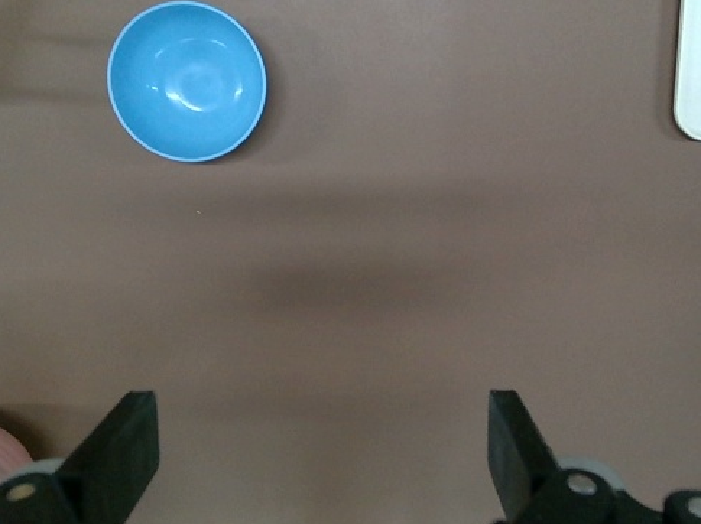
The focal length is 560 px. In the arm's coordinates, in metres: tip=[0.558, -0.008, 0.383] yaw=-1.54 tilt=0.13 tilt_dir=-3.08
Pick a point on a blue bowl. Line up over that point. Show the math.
Blue bowl: pixel (187, 70)
Spot straight below the gripper: (347, 168)
Gap right in the picture ≈ -0.144 m
Gap up in the picture ≈ 0.095 m
Picture right, in the arm's axes = (cos(yaw), sin(yaw)) = (cos(-1.54), sin(-1.54)) = (0.031, -1.000)
Picture up, in the arm's axes = (-sin(yaw), cos(yaw)) = (1.000, 0.031)
Move = gap right × picture right + gap up × picture up = -0.144 × (0.031, -1.000) + 0.095 × (1.000, 0.031) = (0.091, 0.147) m
Target = tip + move = (0.558, -0.008) + (0.091, 0.147) = (0.649, 0.139) m
Length of the move = √(0.091² + 0.147²) = 0.173 m
Lined up already (within 0.02 m)? 0.173 ≥ 0.02, so no
